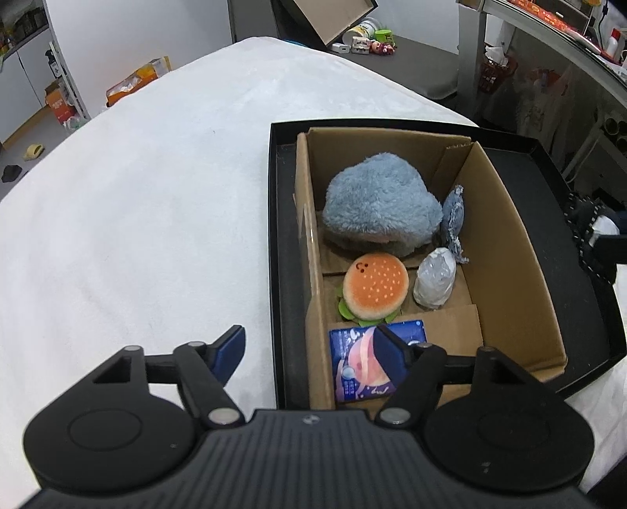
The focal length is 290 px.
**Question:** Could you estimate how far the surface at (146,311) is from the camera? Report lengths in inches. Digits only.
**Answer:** 9.5

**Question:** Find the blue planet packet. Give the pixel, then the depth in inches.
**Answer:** (361,364), 7.5 inches

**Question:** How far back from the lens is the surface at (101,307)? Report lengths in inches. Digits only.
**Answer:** 9.5

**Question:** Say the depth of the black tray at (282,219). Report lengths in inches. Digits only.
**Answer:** 11.3

